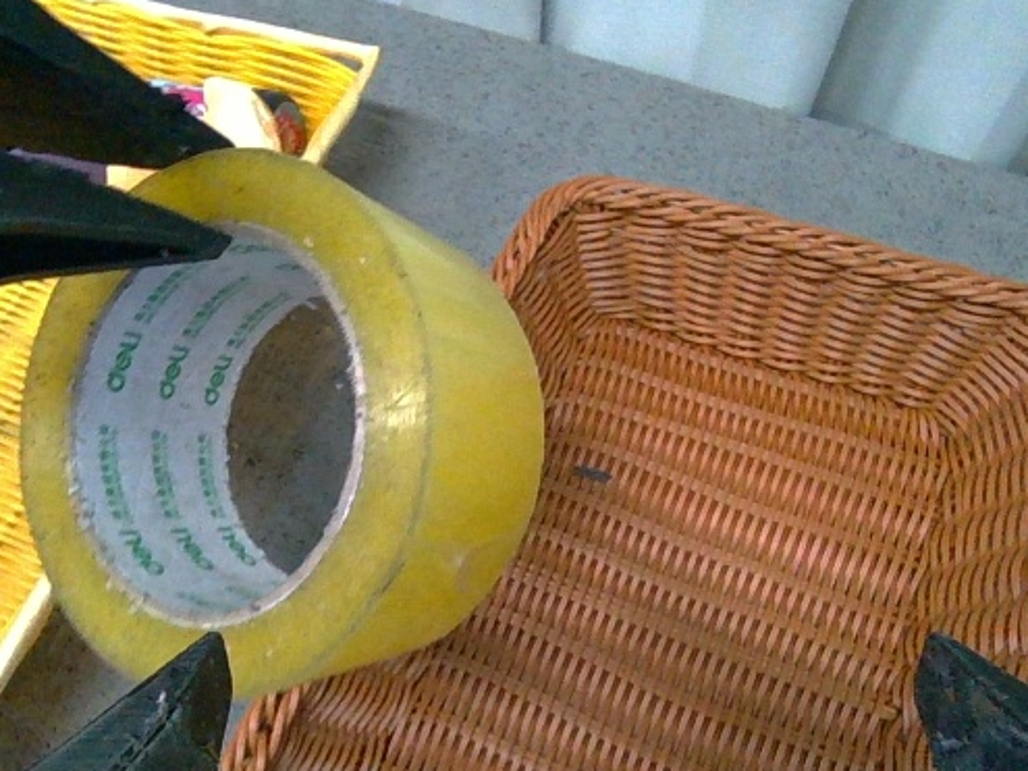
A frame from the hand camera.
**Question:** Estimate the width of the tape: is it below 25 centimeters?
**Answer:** yes

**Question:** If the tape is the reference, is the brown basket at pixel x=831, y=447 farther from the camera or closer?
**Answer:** farther

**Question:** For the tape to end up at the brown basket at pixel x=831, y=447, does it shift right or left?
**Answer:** right

